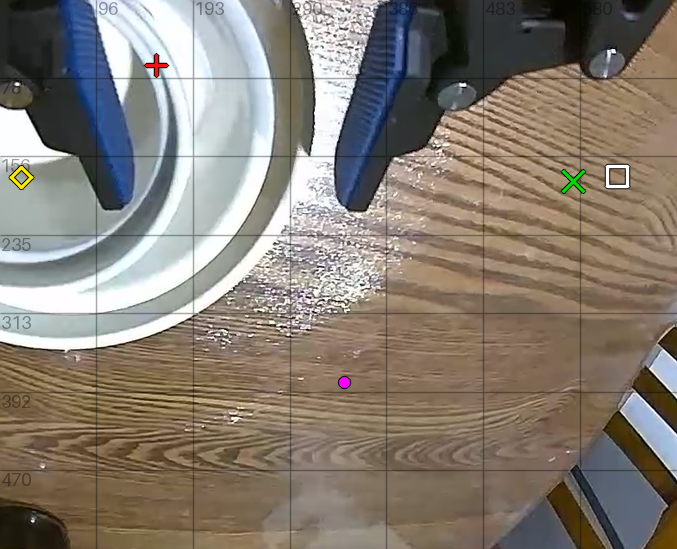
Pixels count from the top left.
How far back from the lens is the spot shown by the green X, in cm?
25 cm
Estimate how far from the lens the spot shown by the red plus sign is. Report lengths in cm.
11 cm
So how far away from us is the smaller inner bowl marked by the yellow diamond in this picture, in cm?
13 cm
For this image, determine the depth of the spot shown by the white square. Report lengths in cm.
25 cm
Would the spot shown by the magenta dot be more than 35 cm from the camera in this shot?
no
